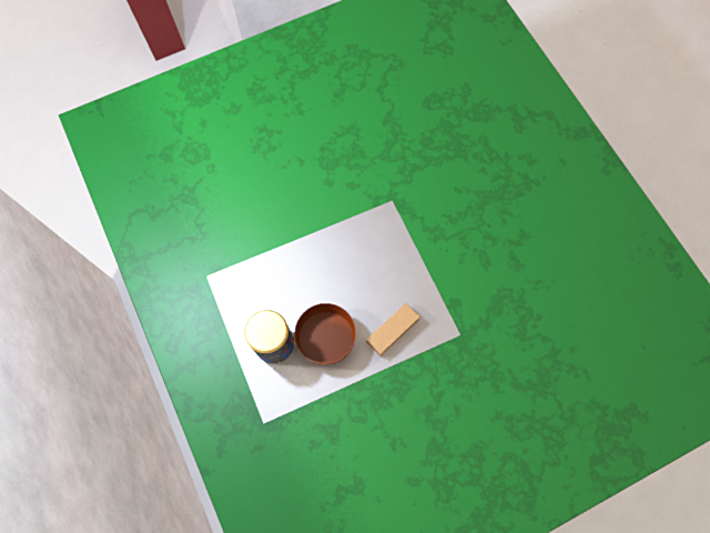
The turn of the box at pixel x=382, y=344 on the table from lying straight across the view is 43 degrees.
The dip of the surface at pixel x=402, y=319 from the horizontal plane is 0 degrees.
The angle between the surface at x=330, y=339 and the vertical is 90 degrees.
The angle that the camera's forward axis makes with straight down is 19 degrees.
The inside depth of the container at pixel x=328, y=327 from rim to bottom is 4.4 centimetres.
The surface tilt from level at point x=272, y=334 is 0 degrees.
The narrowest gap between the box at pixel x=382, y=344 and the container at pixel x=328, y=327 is 2.0 centimetres.
